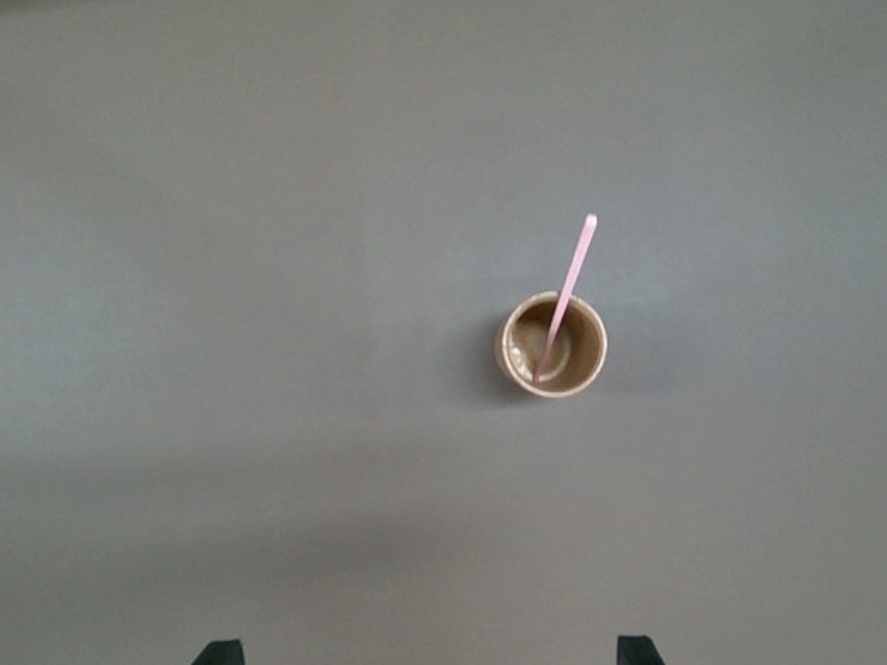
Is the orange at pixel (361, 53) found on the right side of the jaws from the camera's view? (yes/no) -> I can't find the orange in this picture.
